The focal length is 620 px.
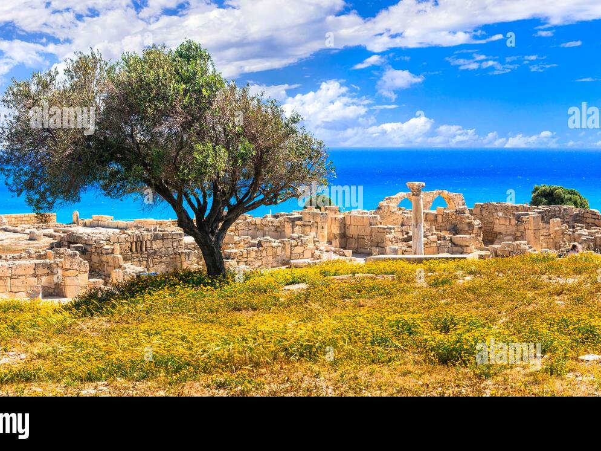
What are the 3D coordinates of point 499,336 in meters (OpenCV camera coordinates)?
(3.20, 1.78, 9.82)

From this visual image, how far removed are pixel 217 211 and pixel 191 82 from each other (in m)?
3.74

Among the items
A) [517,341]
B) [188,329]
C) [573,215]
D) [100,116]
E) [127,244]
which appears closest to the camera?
[517,341]

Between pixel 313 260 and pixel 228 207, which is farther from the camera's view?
pixel 313 260

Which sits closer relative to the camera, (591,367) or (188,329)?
(591,367)

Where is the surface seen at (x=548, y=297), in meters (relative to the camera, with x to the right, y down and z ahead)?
(5.43, 1.58, 13.31)

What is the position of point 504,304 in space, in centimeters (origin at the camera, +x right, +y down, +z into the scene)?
(426, 165, 1276)

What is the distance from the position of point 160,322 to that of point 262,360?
3.81 m

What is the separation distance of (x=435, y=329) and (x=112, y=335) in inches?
238

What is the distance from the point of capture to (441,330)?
10.9 m

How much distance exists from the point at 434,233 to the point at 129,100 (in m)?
21.3

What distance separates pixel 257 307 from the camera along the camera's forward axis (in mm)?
13907

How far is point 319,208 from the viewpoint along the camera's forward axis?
4614 centimetres

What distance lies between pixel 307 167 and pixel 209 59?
4026 millimetres

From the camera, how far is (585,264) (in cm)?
1704

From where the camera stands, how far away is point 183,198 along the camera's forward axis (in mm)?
18106

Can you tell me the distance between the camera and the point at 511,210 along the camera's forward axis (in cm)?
3662

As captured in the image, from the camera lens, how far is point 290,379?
858 centimetres

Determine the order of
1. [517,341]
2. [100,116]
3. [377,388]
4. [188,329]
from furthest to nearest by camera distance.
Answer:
[100,116] > [188,329] > [517,341] > [377,388]

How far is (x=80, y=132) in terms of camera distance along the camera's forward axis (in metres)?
15.5

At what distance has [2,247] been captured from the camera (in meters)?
34.4

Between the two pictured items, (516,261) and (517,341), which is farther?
(516,261)

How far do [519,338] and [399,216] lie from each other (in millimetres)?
28720
